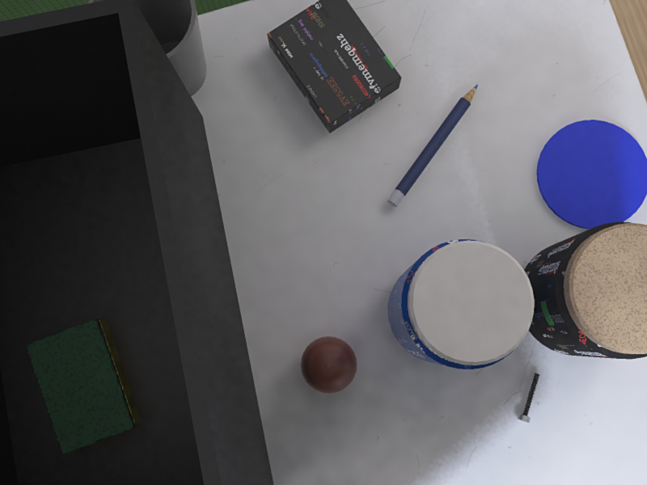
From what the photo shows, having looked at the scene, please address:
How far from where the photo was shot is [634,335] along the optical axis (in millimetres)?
465

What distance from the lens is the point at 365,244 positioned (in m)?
0.602

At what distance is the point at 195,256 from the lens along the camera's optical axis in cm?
43.0

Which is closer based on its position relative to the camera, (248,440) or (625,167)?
(248,440)

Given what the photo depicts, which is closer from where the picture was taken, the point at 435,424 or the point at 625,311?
the point at 625,311

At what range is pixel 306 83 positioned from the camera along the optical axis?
591 millimetres

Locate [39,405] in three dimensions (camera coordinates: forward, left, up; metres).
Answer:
(0.586, 0.221, -0.126)

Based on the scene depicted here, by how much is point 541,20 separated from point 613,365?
0.285 m

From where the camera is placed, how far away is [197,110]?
0.591 m

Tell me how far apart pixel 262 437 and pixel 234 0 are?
0.793m

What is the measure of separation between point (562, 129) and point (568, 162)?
0.028m

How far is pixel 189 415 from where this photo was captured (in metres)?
0.584

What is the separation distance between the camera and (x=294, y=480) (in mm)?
579

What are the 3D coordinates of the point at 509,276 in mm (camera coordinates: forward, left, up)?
(452, -112, -20)

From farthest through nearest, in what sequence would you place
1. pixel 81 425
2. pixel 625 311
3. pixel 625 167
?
pixel 625 167 → pixel 81 425 → pixel 625 311

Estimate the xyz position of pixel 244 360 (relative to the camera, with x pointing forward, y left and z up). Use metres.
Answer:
(0.559, 0.058, -0.087)

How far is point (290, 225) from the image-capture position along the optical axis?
604 mm

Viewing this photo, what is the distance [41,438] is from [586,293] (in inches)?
16.34

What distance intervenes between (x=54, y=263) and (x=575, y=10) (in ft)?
1.546

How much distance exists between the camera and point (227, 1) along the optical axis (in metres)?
1.157

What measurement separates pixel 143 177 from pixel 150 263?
0.070m

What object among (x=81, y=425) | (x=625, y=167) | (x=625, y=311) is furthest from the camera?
(x=625, y=167)
